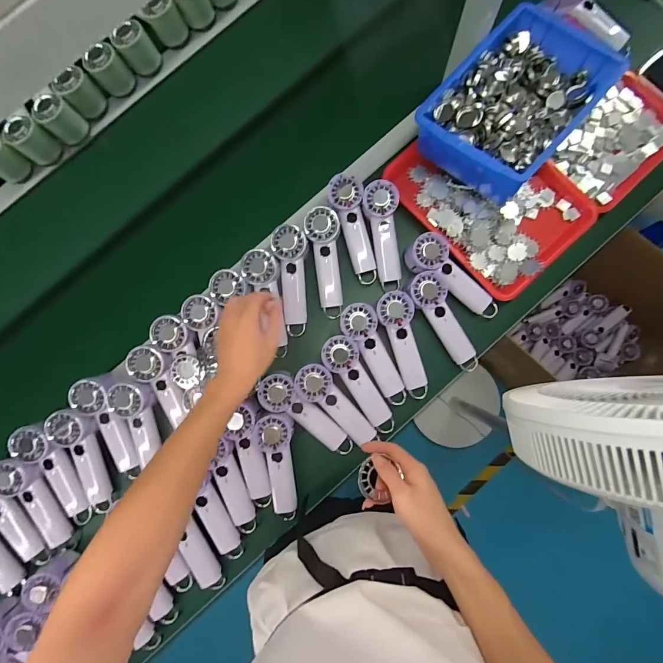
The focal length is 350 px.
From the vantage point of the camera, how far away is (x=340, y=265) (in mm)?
643

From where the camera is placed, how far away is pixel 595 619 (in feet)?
4.377

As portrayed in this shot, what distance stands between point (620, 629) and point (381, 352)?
1.614m

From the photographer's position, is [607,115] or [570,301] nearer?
[607,115]

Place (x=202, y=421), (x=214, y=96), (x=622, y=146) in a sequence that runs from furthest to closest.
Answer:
(x=214, y=96)
(x=622, y=146)
(x=202, y=421)

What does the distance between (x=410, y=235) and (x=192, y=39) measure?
633 mm

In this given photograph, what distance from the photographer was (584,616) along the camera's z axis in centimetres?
136.0

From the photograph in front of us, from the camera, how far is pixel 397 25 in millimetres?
678

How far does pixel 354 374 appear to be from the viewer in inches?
23.78

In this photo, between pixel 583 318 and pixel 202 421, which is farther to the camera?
pixel 583 318

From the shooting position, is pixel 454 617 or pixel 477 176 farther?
pixel 477 176

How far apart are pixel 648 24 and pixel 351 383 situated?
0.968m

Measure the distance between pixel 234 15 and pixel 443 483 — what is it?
1.525 m

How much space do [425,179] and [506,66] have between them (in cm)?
21.5

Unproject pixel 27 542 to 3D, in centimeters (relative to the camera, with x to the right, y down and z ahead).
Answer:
(-53.4, 37.2, 64.4)

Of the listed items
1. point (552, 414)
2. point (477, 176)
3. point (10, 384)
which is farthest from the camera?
point (10, 384)

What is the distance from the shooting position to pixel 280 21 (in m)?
0.771

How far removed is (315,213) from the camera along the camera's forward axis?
0.602 m

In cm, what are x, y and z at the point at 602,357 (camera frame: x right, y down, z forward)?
(94.5, 9.0, 117.8)

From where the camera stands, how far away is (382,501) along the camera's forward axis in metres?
0.439

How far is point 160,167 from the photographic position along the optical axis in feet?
2.912

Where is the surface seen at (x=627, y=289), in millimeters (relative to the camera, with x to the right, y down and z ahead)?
(1016, -145, 1154)

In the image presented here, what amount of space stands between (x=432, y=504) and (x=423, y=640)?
11.5 cm
